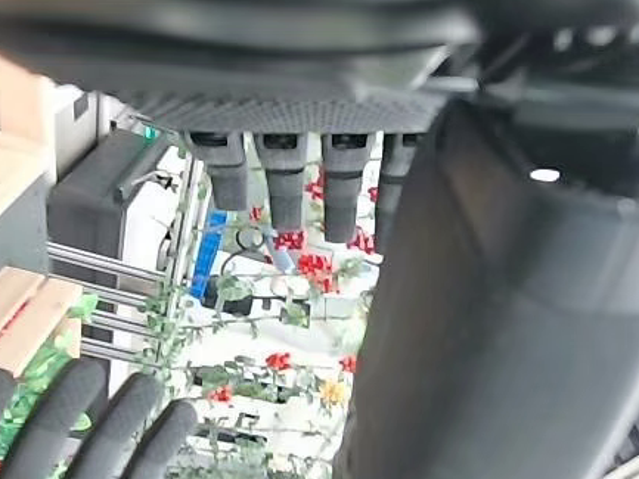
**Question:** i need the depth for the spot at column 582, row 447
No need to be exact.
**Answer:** I'd estimate 62 millimetres.

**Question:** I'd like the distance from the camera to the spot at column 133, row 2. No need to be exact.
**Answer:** It's roughly 49 millimetres from the lens.

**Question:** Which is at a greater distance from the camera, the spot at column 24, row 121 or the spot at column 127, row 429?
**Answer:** The more distant is the spot at column 24, row 121.

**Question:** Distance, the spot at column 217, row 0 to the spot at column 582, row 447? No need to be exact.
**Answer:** That's roughly 73 millimetres.

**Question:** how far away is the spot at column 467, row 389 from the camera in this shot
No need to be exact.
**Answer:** Maybe 62 millimetres.

